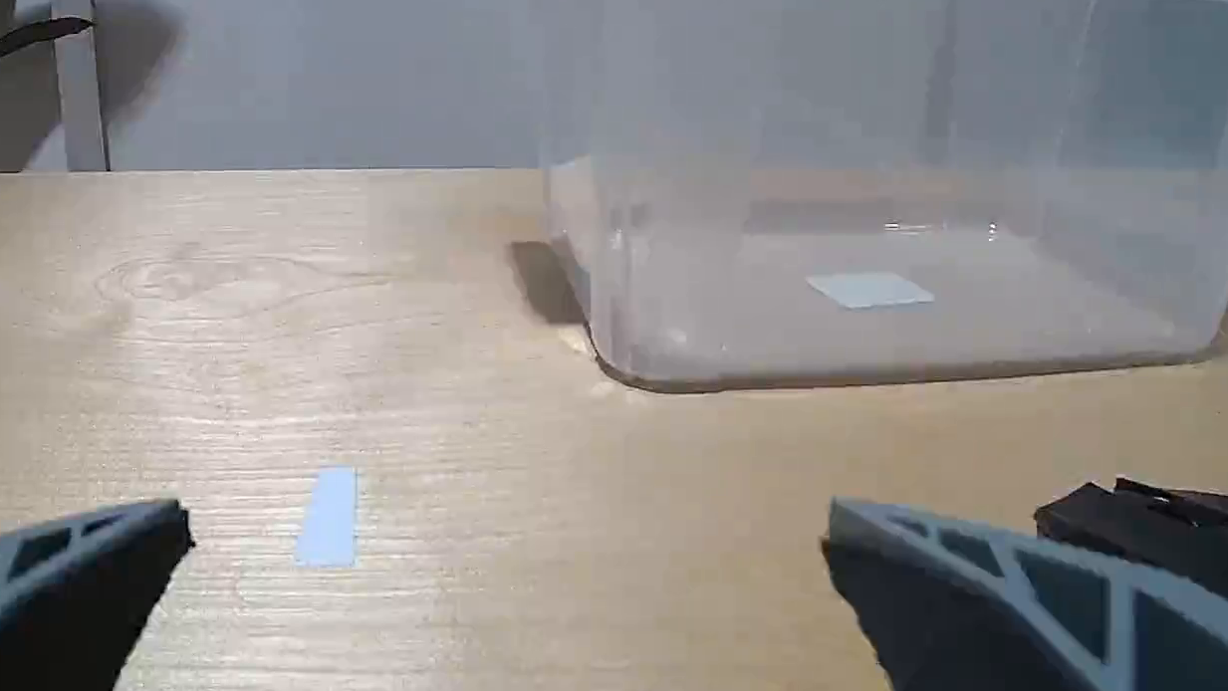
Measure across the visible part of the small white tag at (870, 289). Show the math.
True size ~ 3.5 cm
Edge pixels: (820, 292), (921, 287)
Apparent size = sqrt((921 - 820)**2 + (292 - 287)**2) = 101 px
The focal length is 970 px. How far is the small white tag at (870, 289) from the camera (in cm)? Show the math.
Distance from the camera = focal length * true size / apparent size = 970 * 3.5 / 101 = 33.6 cm
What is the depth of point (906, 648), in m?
0.094
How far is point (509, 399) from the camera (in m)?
0.311
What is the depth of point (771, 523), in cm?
25.1
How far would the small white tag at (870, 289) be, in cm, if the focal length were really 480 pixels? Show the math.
Distance from the camera = focal length * true size / apparent size = 480 * 3.5 / 101 = 16.6 cm
